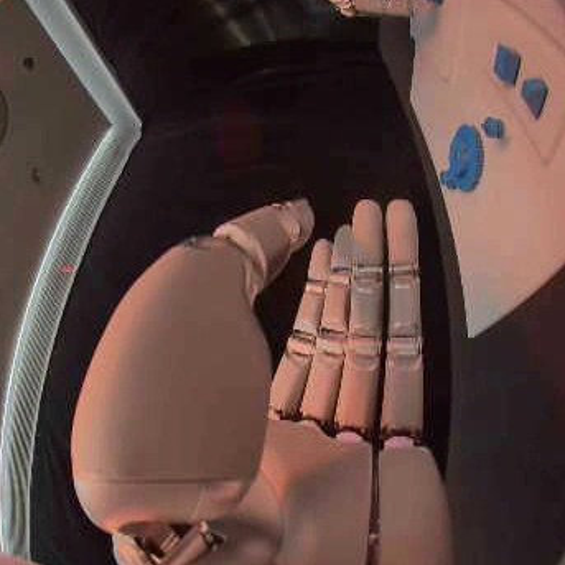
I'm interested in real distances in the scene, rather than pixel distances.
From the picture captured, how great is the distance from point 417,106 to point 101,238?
1.674 meters

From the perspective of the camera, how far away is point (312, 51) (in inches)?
45.34

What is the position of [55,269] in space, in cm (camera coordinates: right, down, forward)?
(-152.5, -8.2, 101.0)

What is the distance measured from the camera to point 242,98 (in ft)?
3.959

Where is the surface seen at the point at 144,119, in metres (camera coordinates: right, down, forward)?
(-1.264, -1.256, 1.636)

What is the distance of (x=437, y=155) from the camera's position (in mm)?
278

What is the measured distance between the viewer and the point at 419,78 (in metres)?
0.291

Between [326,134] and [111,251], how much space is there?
128.9 centimetres

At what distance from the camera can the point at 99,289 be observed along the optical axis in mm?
1005

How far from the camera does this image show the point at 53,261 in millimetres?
1000

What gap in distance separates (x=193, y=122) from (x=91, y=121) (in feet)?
2.985

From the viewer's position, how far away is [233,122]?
3.743 ft

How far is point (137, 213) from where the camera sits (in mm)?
1118

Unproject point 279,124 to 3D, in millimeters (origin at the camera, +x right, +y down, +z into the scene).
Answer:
(-3, -637, 1026)

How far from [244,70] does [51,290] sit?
5.995 ft

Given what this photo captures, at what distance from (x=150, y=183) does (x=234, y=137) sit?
22.94 inches

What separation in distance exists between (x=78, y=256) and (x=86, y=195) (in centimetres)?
37.1

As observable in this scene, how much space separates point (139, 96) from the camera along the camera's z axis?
1.483 m
